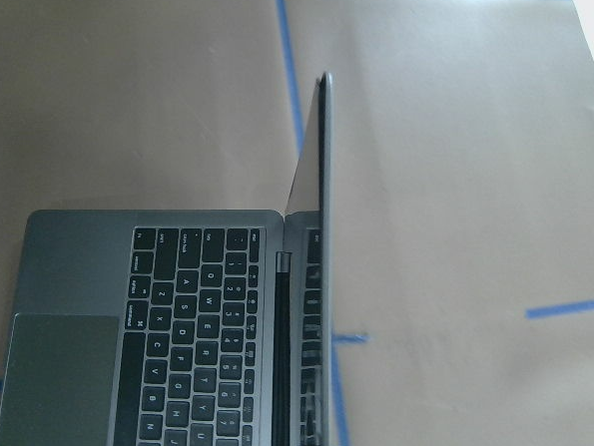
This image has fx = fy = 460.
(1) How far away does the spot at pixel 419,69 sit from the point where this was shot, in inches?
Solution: 21.1
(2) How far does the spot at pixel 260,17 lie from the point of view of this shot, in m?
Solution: 0.514
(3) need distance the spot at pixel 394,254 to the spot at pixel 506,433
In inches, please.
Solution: 7.6
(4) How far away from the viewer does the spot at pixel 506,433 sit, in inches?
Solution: 16.9
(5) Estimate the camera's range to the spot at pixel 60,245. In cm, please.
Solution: 37.1
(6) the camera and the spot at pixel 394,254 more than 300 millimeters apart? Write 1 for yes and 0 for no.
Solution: 1
